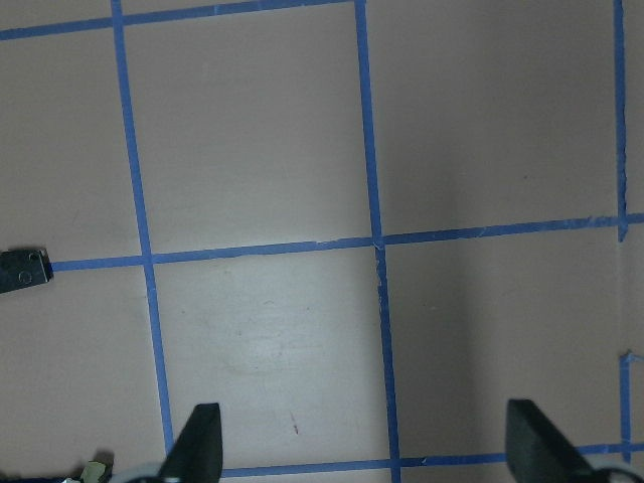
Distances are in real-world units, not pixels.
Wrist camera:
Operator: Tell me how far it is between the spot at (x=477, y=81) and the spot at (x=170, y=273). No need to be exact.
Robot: About 363 mm.
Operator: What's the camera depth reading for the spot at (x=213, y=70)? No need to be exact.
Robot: Roughly 461 mm.
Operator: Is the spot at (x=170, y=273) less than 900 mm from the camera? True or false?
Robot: True.
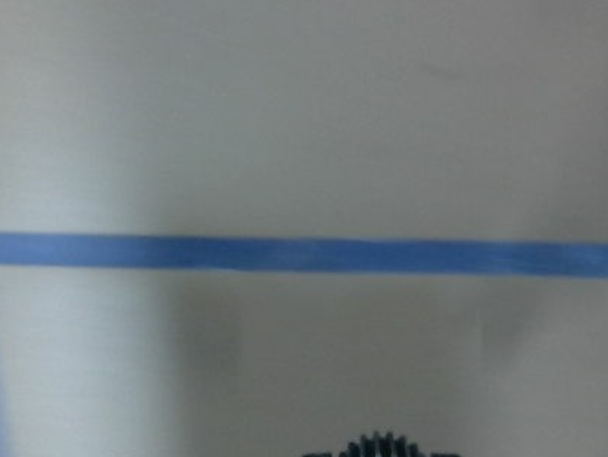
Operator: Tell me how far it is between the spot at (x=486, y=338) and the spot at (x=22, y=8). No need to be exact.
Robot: About 166 mm.
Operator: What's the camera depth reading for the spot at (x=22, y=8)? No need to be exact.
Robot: Roughly 199 mm.
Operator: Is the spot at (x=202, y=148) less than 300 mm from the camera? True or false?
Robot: True.
